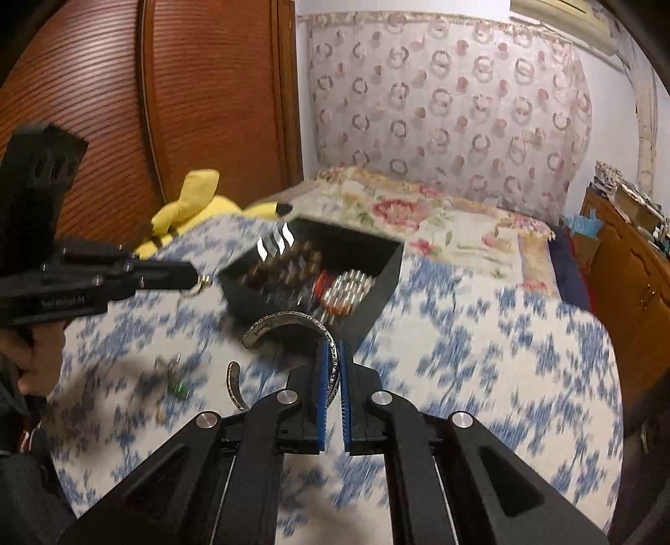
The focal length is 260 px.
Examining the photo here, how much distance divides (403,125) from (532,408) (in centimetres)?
206.4

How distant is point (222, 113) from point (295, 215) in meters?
0.559

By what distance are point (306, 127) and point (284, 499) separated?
2445 millimetres

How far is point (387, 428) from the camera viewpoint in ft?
0.228

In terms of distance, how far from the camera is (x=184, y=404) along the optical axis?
0.174 m

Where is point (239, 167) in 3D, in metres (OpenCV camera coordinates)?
(-0.428, -0.525, 1.039)

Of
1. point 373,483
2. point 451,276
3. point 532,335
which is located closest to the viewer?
point 373,483

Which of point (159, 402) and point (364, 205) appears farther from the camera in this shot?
point (364, 205)

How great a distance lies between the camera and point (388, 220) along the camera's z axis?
101.1 centimetres

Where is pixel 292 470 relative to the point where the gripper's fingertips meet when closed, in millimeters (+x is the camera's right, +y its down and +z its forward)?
(-29, 90, 10)

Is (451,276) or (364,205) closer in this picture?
(451,276)

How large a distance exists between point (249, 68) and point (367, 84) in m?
1.168

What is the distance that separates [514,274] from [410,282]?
684 millimetres

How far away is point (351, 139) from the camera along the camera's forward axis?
6.400 feet

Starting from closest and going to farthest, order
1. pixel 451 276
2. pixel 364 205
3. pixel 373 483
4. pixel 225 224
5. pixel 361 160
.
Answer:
1. pixel 373 483
2. pixel 451 276
3. pixel 225 224
4. pixel 364 205
5. pixel 361 160

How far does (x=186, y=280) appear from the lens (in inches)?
5.98

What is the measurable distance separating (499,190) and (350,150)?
50.48 inches

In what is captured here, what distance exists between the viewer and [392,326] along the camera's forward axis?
0.235 meters

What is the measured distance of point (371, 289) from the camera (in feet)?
0.627

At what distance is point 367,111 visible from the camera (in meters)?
1.739

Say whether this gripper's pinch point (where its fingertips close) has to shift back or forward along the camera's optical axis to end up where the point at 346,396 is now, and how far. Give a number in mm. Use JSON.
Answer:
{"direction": "back", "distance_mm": 47}

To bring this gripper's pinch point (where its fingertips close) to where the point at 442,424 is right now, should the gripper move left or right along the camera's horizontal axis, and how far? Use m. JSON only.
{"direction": "right", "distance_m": 0.034}

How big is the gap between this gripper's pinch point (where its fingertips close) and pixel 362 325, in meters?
0.076

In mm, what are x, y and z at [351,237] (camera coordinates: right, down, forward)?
(19, -48, 267)

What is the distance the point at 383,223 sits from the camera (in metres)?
0.988

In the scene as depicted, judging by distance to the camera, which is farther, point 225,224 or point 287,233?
point 225,224

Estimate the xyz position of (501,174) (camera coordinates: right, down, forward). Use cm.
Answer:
(127.3, -82.2, 152.5)
